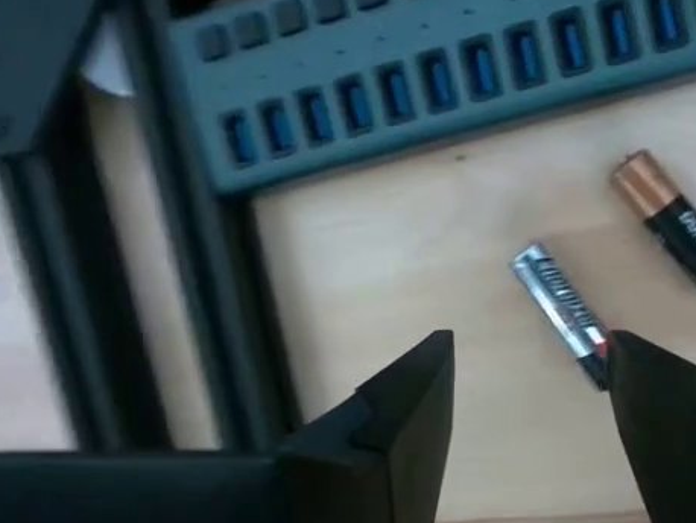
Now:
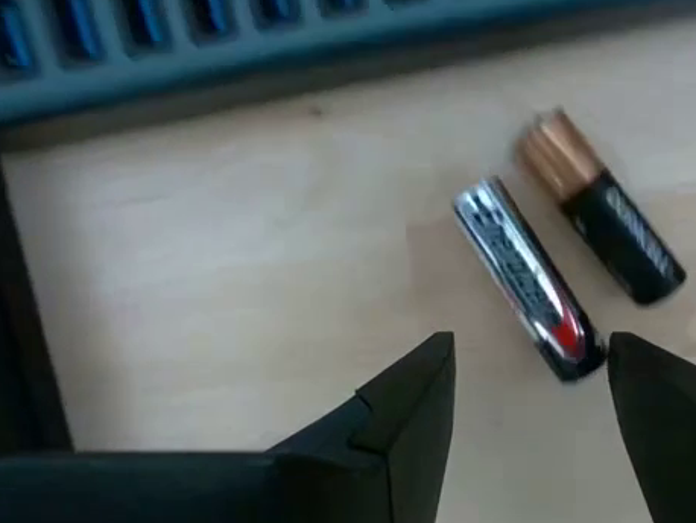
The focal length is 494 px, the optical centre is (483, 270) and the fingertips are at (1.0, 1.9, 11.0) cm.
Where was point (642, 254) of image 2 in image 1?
out of view
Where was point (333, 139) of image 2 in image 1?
[471, 175]
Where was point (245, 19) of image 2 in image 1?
[419, 105]
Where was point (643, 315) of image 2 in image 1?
out of view
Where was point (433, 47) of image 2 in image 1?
[549, 110]
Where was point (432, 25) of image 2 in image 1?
[548, 98]
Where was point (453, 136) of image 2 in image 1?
[562, 169]
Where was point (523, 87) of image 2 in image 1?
[621, 128]
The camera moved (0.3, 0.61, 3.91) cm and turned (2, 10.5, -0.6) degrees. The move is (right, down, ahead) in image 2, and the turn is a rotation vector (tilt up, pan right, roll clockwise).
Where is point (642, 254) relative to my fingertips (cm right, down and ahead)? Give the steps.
Match in image 1: out of view, so can't triangulate
Estimated depth ~ 11.0 cm
Right of the camera = (x - centre x) * depth / focal length = (642 - 483) * 11.0 / 494 = 3.5 cm
Down from the camera = (y - centre y) * depth / focal length = (254 - 270) * 11.0 / 494 = -0.4 cm
From the fingertips = (right, down, depth) - fingertips = (3.5, -0.4, 11.0) - (1.0, 1.9, 11.0) = (2.5, -2.3, 0.0) cm
Between the fingers? no
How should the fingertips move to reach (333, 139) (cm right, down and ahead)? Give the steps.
Match in image 1: (471, 175)
Lens distortion: small
Without the rotation = (471, 175) rotated by (-2, -10.5, 0.6) degrees = (380, 190)
Parallax in y = 190 - 139 = 51 px
Pixels from centre = 190 - 270 = -80 px
Depth = (focal length * move down - pixels from centre * move ahead) / parallax = (494 * 0.61 - (-80) * 3.91) / 51 = (301.34 - (-312.8)) / 51 = 614.14 / 51 = 12.0 cm
Right of the camera = (x - centre x) * depth / focal length = (333 - 483) * 12.0 / 494 = -3.6 cm
Down from the camera = (y - centre y) * depth / focal length = (139 - 270) * 12.0 / 494 = -3.2 cm
From the fingertips = (right, down, depth) - fingertips = (-3.6, -3.2, 12.0) - (1.0, 1.9, 11.0) = (-4.6, -5.1, 1.0) cm
Between the fingers? no
